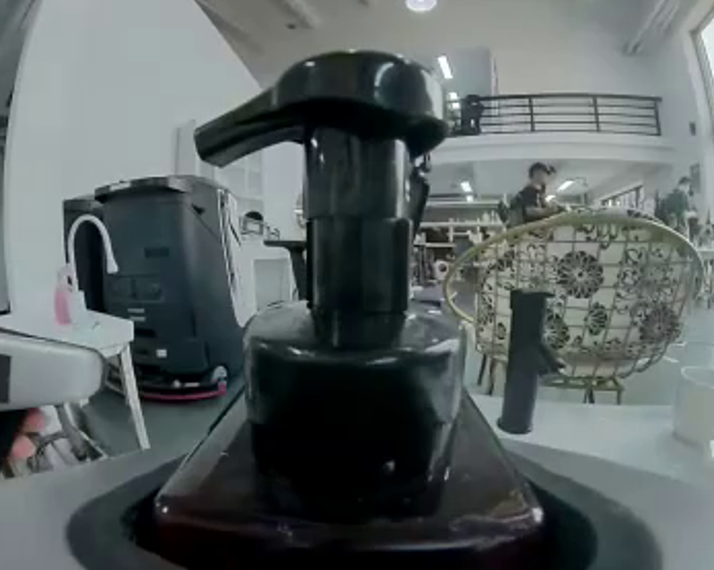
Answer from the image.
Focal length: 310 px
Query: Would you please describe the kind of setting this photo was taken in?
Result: It was taken in a large indoor room with white walls, a high ceiling and a railed upper level.
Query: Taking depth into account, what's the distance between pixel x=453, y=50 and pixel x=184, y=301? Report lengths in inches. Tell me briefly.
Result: Looks like 247.4 inches.
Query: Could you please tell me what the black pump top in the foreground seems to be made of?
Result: It seems to be made of shiny plastic.
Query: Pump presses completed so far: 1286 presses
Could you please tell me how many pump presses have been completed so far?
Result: So far, 1286 presses have been completed.
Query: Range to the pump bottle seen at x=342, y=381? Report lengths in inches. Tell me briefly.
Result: Roughly 2.2 inches from the viewpoint.
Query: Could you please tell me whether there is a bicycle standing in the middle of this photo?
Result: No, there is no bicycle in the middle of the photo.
